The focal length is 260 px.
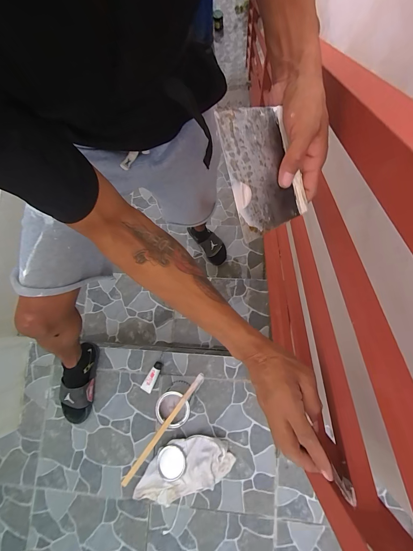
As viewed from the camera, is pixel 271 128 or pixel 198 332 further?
pixel 198 332

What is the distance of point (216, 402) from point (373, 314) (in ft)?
2.294

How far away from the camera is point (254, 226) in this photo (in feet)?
0.991

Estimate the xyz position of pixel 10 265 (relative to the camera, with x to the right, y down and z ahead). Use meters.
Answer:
(-0.792, -0.039, 1.052)

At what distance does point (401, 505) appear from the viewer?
1.100 feet

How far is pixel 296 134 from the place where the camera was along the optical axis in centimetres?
27.2

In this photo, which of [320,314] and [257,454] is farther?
[257,454]

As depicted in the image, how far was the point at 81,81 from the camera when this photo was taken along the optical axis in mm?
347

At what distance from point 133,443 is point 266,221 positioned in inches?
34.23

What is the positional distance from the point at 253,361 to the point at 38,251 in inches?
16.02

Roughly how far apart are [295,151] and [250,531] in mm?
1042

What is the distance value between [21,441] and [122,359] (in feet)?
1.301

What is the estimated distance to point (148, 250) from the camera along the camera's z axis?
1.095ft

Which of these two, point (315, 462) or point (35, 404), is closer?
point (315, 462)

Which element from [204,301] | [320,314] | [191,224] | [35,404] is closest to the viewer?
[204,301]

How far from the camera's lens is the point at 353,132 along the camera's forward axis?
27.7 cm

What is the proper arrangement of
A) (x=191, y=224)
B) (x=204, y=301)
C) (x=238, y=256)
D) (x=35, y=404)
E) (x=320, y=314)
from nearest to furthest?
1. (x=204, y=301)
2. (x=320, y=314)
3. (x=191, y=224)
4. (x=35, y=404)
5. (x=238, y=256)

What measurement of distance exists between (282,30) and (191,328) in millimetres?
927

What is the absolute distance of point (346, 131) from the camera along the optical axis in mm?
295

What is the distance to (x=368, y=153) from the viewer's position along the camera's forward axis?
24.4 centimetres

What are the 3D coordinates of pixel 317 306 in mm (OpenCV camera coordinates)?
(196, 55, 460)

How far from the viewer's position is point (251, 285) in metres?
1.076

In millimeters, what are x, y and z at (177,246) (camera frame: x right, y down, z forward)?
(-40, -40, 360)
